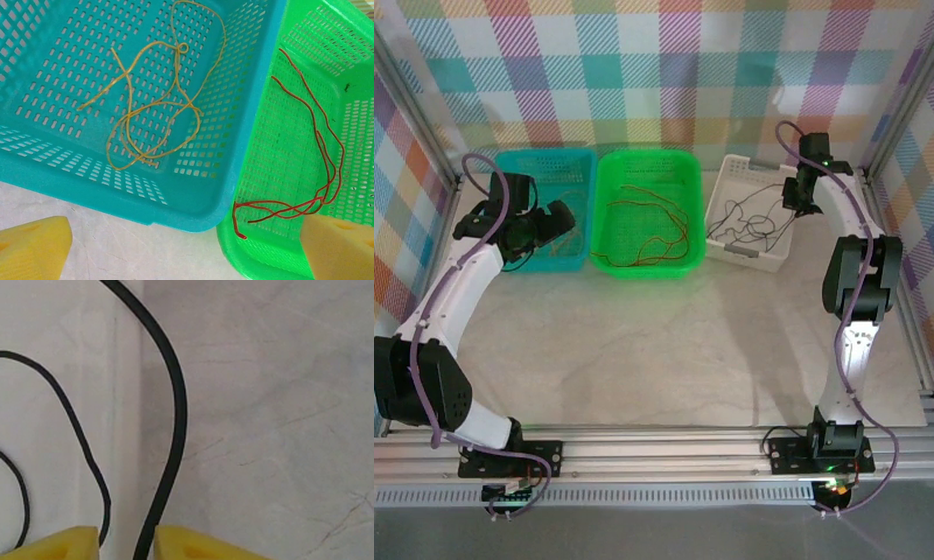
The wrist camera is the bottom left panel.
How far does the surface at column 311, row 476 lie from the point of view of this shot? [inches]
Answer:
approx. 7.7 in
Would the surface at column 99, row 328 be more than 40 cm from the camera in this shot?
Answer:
no
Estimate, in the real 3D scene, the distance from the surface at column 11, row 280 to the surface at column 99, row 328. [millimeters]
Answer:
approx. 37 mm
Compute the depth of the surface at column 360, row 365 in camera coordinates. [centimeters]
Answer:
approx. 19.6 cm
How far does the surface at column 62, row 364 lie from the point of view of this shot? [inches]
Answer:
approx. 7.1 in
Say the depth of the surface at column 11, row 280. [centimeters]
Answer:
approx. 17.7 cm
